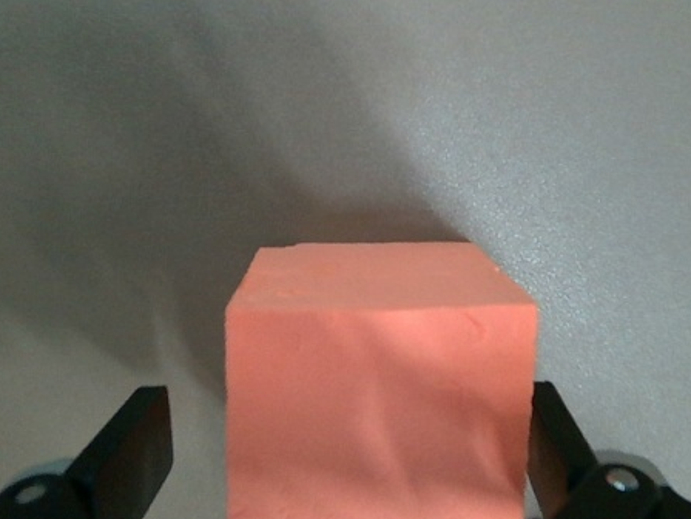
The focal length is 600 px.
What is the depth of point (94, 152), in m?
0.16
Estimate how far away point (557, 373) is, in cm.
18.1
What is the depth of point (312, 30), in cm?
16.5
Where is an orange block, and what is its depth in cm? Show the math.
Position in the image: (381, 357)
Endpoints: (227, 392), (531, 392)
Size in pixels = 531 - 227 = 304 px
True size ~ 5.8 cm
Depth = focal length * true size / size in pixels = 600 * 5.8 / 304 = 11.4 cm
